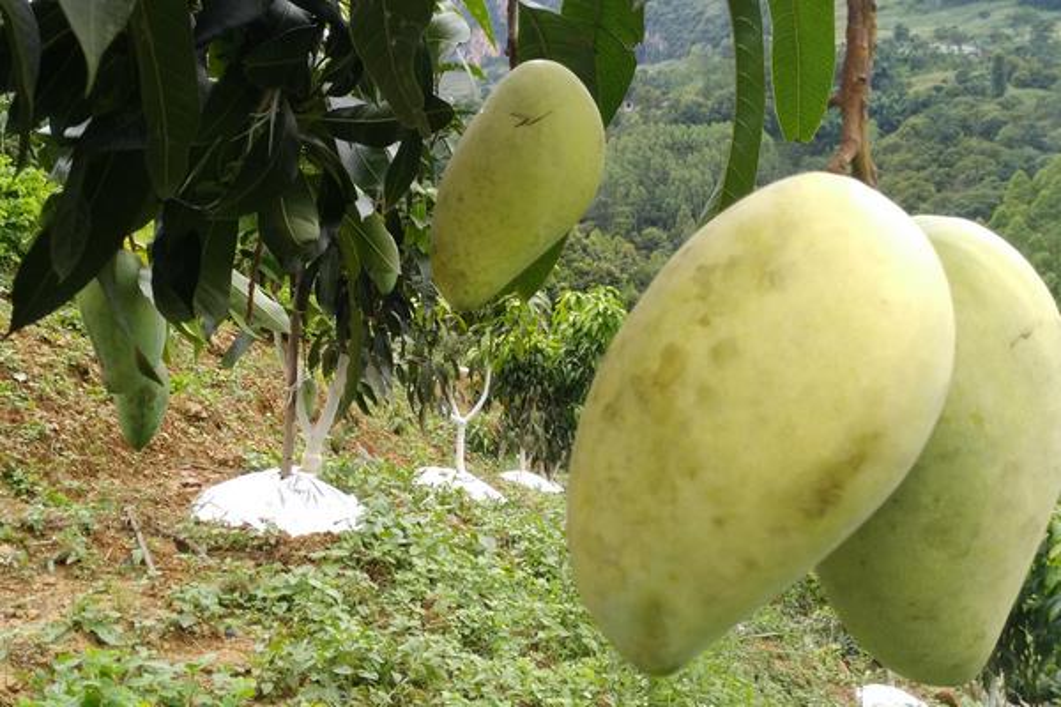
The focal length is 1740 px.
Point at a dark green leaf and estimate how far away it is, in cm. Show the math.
Position in the image: (99, 244)
Opposite edges: (11, 331), (142, 152)
Size in the image = √((142 - 11)² + (331 - 152)²) = 222 px
Actual size ≈ 19.9 cm
Distance from the camera = focal length · actual size / size in the image = 1740 · 19.9 / 222 = 156.0 cm
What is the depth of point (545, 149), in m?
1.363
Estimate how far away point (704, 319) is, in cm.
108.0
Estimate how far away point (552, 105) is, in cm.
136.9
